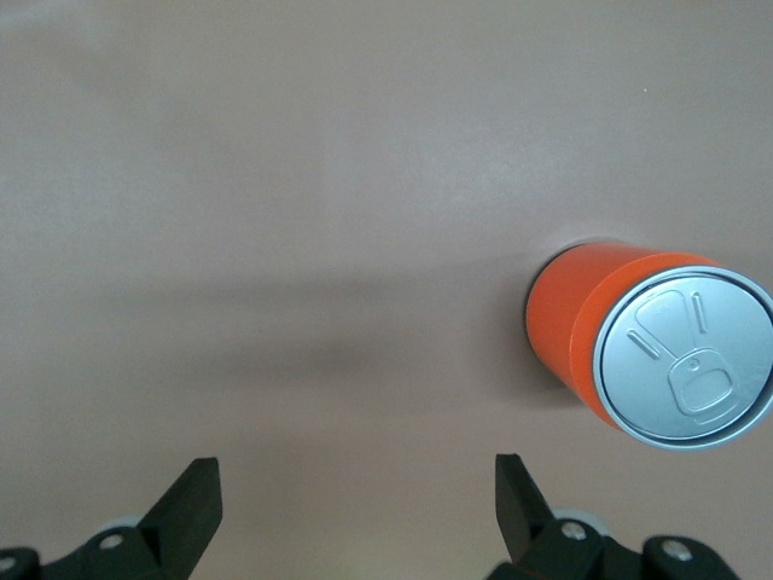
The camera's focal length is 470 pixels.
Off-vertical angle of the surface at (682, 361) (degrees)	89
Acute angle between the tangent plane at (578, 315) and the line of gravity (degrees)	6
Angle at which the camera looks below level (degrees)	80
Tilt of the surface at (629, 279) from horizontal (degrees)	77
